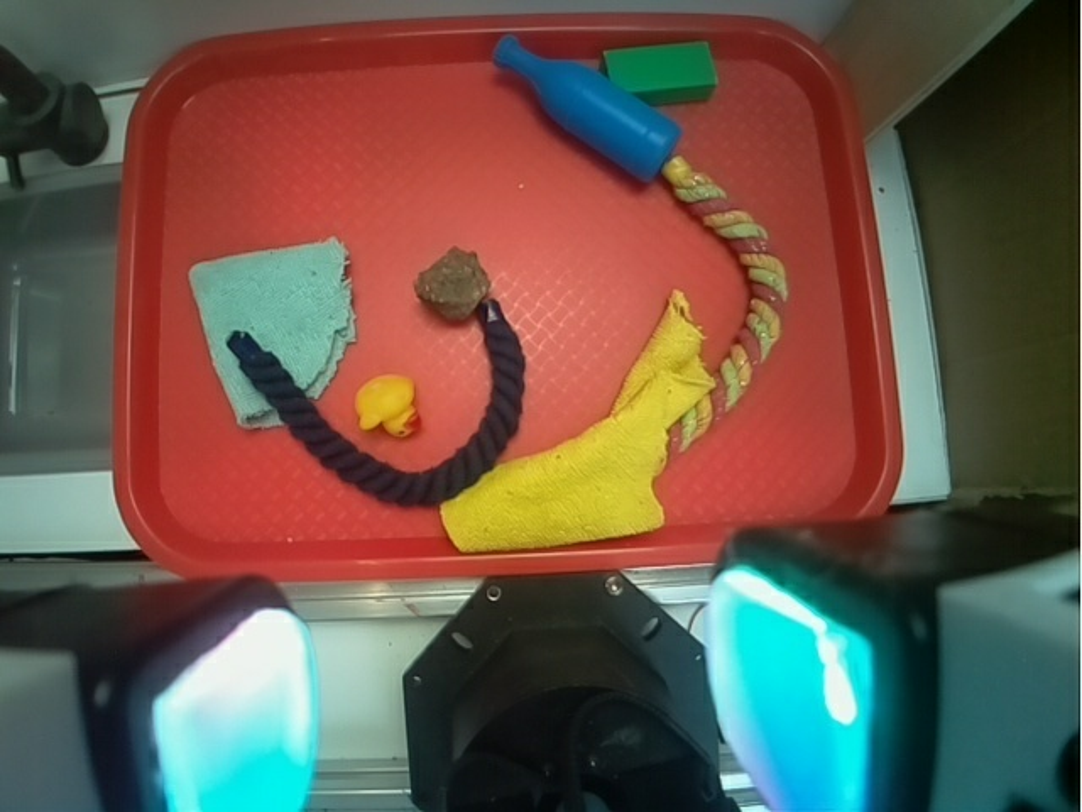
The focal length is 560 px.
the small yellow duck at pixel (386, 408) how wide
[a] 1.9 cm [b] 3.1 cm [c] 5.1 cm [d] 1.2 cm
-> [b] 3.1 cm
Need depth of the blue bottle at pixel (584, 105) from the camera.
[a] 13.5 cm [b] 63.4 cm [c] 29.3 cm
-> [c] 29.3 cm
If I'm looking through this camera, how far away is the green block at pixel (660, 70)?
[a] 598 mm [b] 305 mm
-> [b] 305 mm
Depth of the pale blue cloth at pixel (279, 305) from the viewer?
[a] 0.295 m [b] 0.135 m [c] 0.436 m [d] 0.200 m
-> [a] 0.295 m
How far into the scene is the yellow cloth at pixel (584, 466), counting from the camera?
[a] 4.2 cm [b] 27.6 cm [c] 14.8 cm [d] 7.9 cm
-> [b] 27.6 cm
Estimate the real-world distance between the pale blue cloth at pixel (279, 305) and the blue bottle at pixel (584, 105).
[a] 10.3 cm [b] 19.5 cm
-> [b] 19.5 cm
